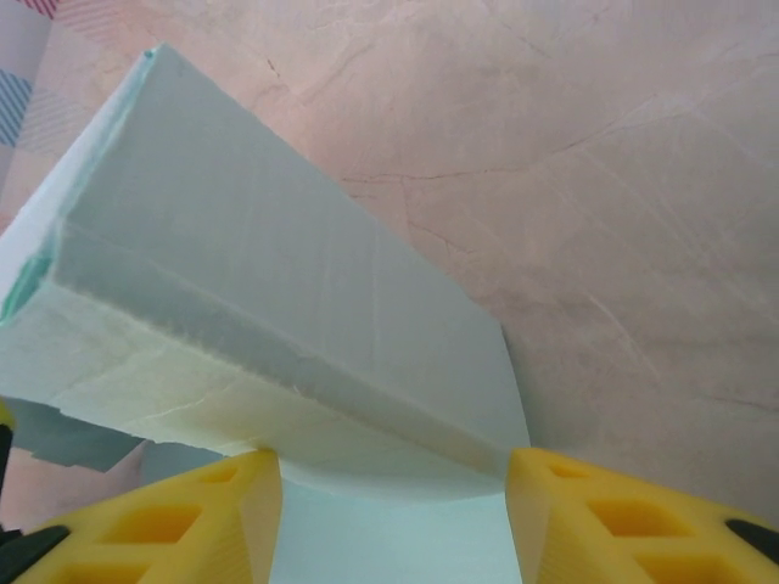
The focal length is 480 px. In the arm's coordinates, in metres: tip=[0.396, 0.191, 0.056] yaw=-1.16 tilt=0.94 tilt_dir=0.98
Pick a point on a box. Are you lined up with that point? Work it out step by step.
Box: pixel (268, 281)
Where the gripper would land if lowered straight down: (391, 473)
Offset right in the picture ~ 0.007 m (measured parallel to the ground, though from here the point appears left of the landing spot)
Offset up in the picture ~ 0.028 m
Picture right, in the arm's axes = (cos(yaw), sin(yaw)) = (cos(-1.16), sin(-1.16)) = (0.399, -0.917)
Picture up, in the arm's axes = (-sin(yaw), cos(yaw)) = (0.917, 0.399)
Move = offset right * picture right + offset up * picture up = 0.007 * (0.399, -0.917) + 0.028 * (0.917, 0.399) = (0.028, 0.005) m
Goal = tip + move = (0.396, 0.191) + (0.028, 0.005) = (0.424, 0.196) m
Length of the move = sqrt(0.028**2 + 0.005**2) = 0.028 m
Lined up (within 0.02 m)? 0.028 >= 0.02, so no
